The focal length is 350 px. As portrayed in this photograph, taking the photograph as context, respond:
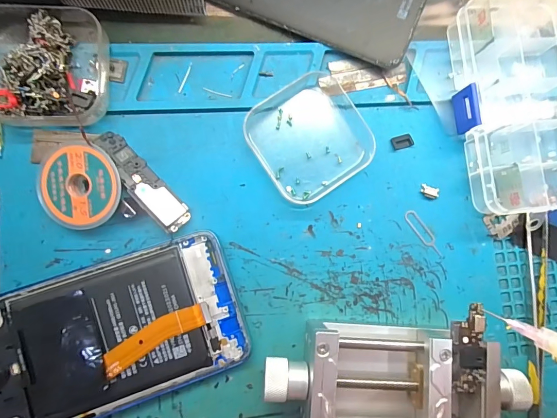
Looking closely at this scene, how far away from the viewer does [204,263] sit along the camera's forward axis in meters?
0.196

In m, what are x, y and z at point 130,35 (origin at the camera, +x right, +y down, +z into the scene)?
(-0.088, -0.104, 0.211)

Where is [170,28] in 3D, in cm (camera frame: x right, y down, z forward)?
(-6.6, -11.1, 21.5)

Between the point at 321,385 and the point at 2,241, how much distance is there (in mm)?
182

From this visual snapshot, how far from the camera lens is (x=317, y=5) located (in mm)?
215

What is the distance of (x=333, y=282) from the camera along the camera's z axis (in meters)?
0.204

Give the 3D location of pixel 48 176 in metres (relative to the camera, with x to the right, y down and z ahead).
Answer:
(-0.119, -0.017, 0.185)

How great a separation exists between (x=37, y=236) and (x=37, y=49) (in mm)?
98

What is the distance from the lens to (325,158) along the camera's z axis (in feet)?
0.685

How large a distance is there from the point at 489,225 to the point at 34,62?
0.888 ft

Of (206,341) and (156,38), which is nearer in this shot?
(206,341)

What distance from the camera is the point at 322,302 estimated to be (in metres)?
0.202

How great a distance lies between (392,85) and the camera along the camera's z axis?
218mm

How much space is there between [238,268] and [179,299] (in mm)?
35

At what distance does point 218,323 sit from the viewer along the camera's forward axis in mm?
193

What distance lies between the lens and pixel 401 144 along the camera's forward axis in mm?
214

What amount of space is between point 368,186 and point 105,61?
16.8 cm

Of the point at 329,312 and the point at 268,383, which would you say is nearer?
the point at 268,383

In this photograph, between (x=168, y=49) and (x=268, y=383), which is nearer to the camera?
(x=268, y=383)

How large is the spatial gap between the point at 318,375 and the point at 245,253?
75 mm

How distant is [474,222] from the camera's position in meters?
0.214
